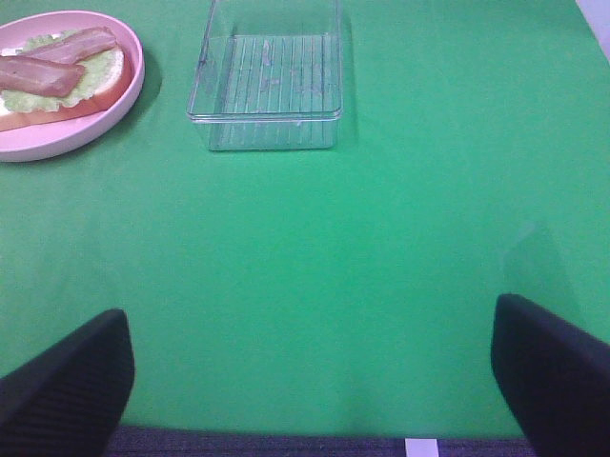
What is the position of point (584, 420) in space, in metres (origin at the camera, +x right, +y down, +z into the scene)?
(0.050, 0.037, 0.086)

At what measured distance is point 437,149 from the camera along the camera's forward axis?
0.426 m

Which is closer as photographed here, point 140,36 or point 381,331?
point 381,331

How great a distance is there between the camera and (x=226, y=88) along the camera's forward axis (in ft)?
1.585

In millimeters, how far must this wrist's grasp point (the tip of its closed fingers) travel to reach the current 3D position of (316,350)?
218

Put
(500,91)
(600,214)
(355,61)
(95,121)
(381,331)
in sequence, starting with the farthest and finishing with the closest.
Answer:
1. (355,61)
2. (500,91)
3. (95,121)
4. (600,214)
5. (381,331)

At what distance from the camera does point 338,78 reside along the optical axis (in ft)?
1.542

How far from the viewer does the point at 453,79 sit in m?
0.476

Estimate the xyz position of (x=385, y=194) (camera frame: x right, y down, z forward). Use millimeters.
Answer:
(68, -14, 400)

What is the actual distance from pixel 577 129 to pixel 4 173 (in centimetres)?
51.4

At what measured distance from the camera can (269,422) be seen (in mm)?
305

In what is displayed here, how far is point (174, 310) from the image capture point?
0.350 metres

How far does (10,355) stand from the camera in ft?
1.106

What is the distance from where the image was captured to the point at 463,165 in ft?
1.358

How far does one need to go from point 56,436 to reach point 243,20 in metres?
0.529

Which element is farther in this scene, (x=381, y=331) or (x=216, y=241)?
(x=216, y=241)

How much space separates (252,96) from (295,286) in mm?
212

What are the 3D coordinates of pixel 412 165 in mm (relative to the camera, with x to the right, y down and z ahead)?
(94, -41, 417)

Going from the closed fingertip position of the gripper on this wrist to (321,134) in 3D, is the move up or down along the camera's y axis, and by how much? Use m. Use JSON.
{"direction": "up", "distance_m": 0.099}

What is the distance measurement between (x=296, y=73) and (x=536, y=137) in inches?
9.28

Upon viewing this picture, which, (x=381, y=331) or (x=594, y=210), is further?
(x=594, y=210)

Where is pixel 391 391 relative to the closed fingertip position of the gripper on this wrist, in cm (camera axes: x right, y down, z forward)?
(5.6, 8.6, 19.1)

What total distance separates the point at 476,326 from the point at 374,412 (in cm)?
9.4

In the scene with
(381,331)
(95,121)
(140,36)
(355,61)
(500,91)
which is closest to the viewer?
(381,331)

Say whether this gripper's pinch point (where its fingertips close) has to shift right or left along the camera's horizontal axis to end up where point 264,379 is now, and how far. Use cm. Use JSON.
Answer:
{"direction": "left", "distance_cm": 2.7}

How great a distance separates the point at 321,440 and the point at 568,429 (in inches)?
9.13

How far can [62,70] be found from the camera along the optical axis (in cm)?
46.4
